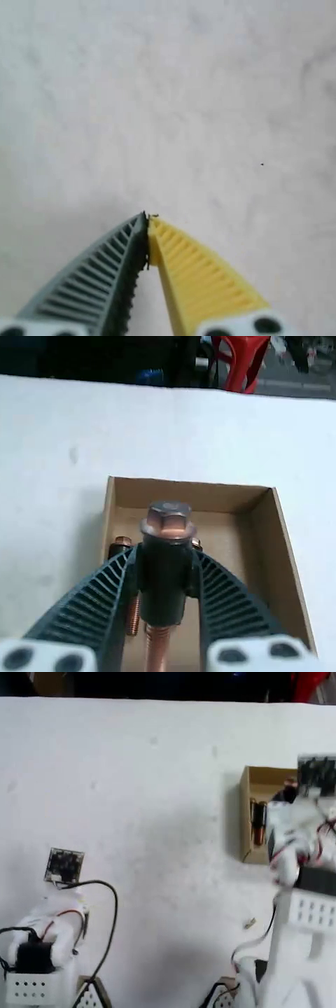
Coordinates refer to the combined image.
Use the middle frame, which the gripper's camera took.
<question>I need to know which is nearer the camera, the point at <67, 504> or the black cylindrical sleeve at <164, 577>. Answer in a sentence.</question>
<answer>Weighing the point at <67, 504> against the black cylindrical sleeve at <164, 577> for camera distance, the nearer is the black cylindrical sleeve at <164, 577>.</answer>
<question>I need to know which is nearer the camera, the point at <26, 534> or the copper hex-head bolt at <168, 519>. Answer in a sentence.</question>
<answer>Weighing the point at <26, 534> against the copper hex-head bolt at <168, 519> for camera distance, the nearer is the copper hex-head bolt at <168, 519>.</answer>
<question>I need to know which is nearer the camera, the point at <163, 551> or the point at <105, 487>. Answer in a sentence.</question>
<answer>Weighing the point at <163, 551> against the point at <105, 487> for camera distance, the nearer is the point at <163, 551>.</answer>
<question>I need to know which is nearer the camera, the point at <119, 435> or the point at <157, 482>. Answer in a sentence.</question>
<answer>Weighing the point at <119, 435> against the point at <157, 482> for camera distance, the nearer is the point at <157, 482>.</answer>
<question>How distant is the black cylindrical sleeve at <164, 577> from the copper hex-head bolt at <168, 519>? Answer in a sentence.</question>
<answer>The copper hex-head bolt at <168, 519> and the black cylindrical sleeve at <164, 577> are 0.9 inches apart.</answer>
